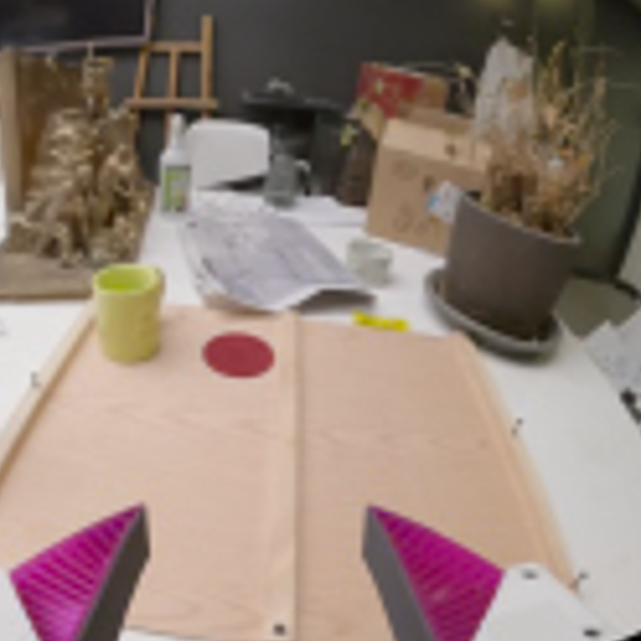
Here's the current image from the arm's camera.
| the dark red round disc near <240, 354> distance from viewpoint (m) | 0.561 |
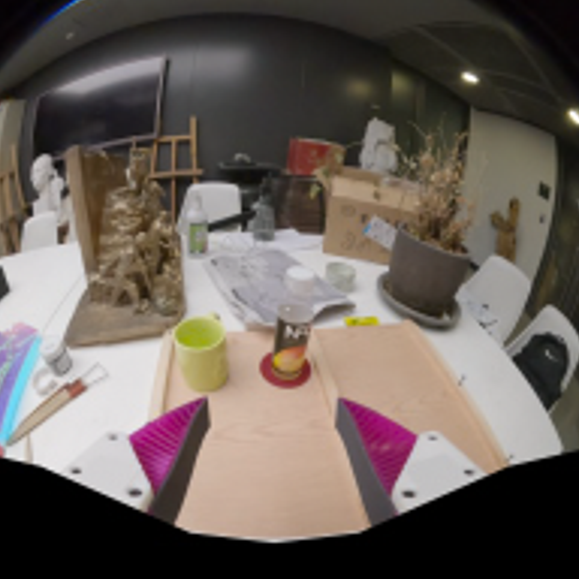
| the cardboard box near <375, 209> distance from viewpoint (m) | 0.825 |
